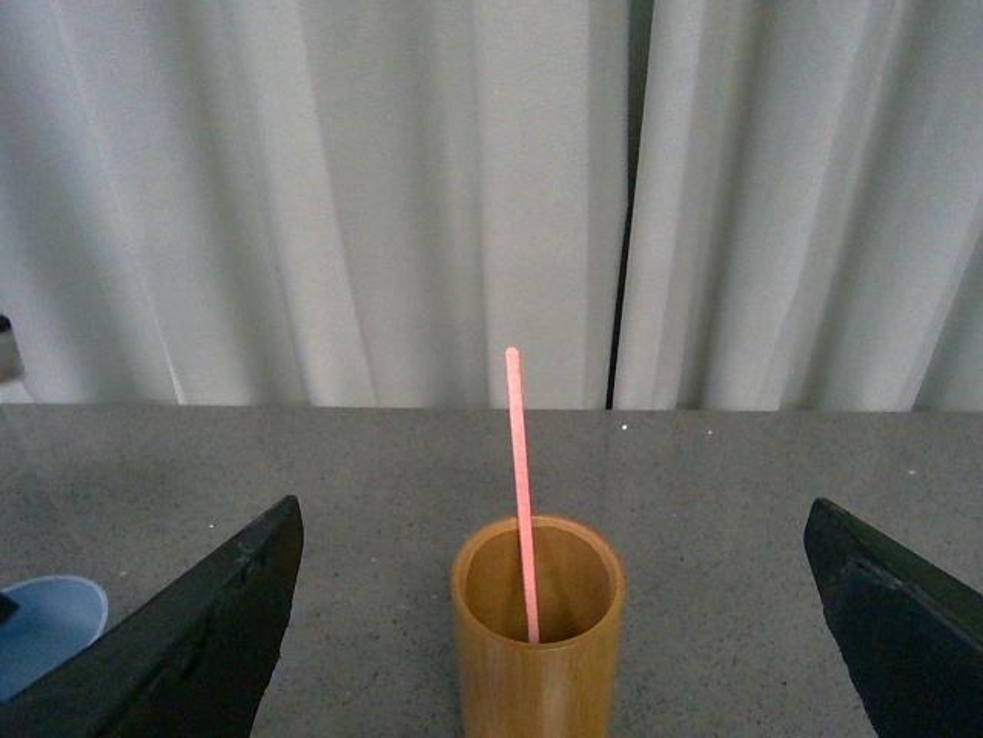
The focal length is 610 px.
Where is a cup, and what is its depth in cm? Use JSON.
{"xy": [547, 688], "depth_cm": 26.2}
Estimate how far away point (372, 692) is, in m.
0.373
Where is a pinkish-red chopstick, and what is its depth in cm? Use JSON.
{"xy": [513, 365], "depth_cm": 30.4}
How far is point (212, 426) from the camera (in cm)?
62.5
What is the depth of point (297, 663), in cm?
39.3
